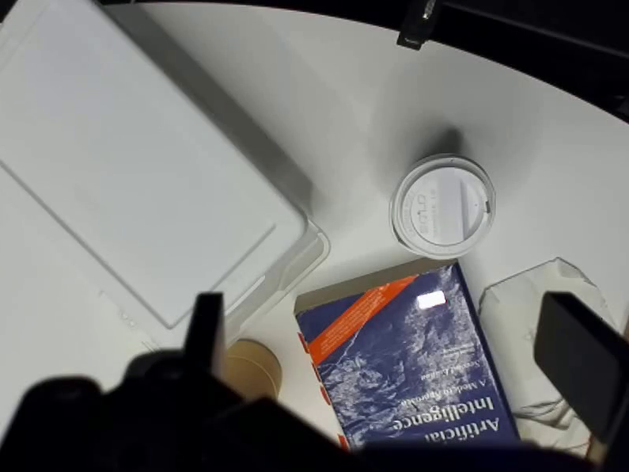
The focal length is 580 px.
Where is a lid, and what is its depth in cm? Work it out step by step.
Position in the image: (442, 201)
Opposite edges: (392, 207), (494, 207)
Apparent span = 494 − 392 = 102 px
True span ≈ 8.8 cm
Depth = focal length × true span / apparent span = 580 × 8.8 / 102 = 50.0 cm
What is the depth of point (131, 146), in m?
0.535
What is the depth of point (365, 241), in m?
0.663
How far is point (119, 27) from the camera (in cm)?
51.1
